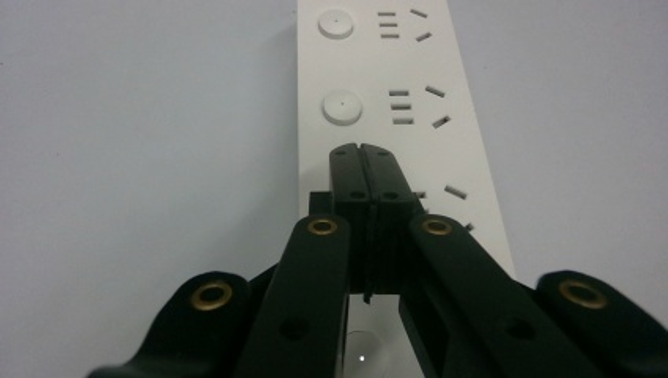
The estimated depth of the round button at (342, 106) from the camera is 5 inches.
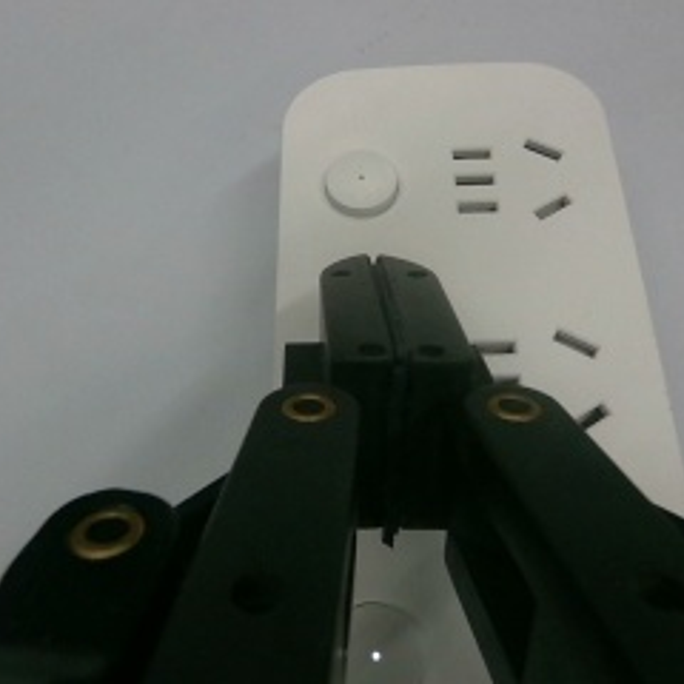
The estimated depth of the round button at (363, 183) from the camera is 5 inches.
